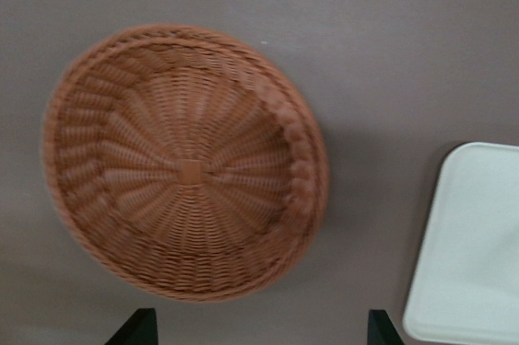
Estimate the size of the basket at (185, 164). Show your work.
True span ≈ 28.6 cm
Edge pixels: (54, 92), (315, 232)
Span in pixels = √((315 − 54)² + (232 − 92)²) = 296 px
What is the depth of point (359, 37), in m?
0.361
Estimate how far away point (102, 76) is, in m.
0.345
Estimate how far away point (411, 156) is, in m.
0.399
